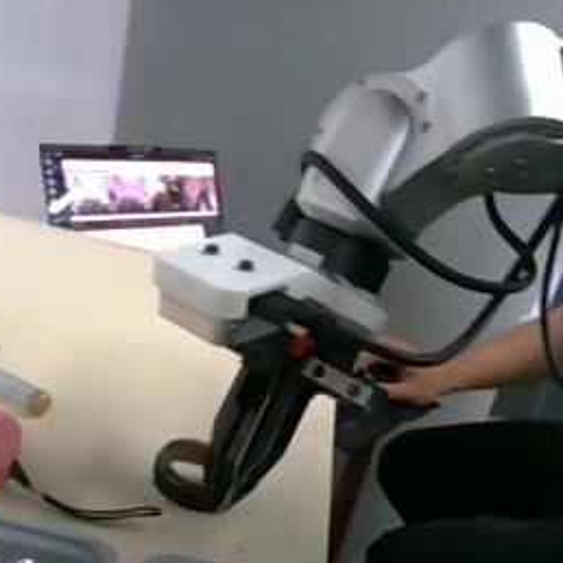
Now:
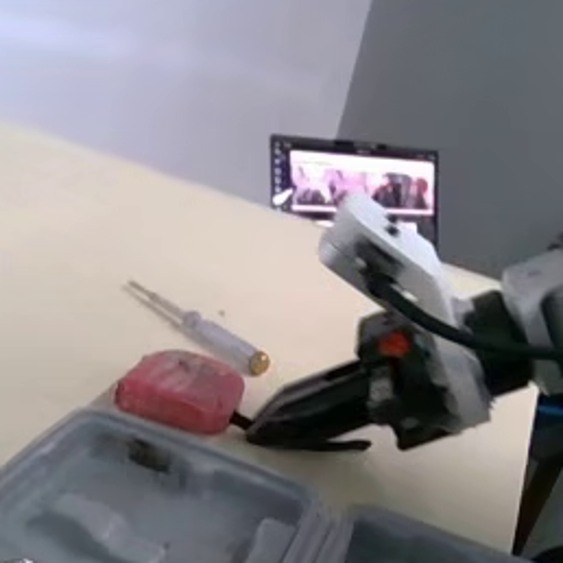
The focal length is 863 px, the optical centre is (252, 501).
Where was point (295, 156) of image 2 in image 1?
[68, 165]
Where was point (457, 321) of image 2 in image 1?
moved
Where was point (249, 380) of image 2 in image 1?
[28, 424]
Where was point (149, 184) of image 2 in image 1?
out of view
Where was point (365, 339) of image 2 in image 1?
moved
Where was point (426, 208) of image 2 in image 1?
[210, 209]
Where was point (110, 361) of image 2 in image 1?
out of view
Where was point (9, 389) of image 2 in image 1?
out of view
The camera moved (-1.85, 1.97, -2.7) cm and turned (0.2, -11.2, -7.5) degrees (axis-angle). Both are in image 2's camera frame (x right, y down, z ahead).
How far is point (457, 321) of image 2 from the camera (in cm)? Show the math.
Match in image 1: it moved, so can't triangulate
Depth by eye ≈ 37.3 cm
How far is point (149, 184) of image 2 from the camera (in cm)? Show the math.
Match in image 1: out of view, so can't triangulate
Depth by eye ≈ 76.7 cm
